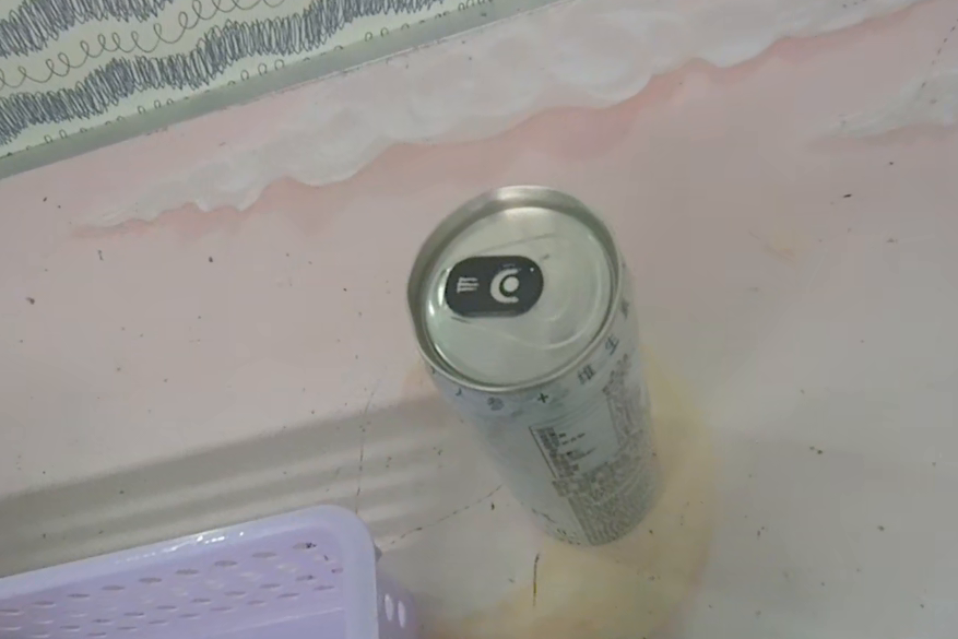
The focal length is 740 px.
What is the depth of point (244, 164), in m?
0.45
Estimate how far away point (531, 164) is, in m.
0.39
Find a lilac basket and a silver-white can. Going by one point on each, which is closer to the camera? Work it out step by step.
Lilac basket: pixel (244, 632), depth ~ 31.0 cm
Silver-white can: pixel (520, 291), depth ~ 18.0 cm
Compare the depths: 18.0 < 31.0
Answer: silver-white can
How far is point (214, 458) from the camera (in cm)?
35.8
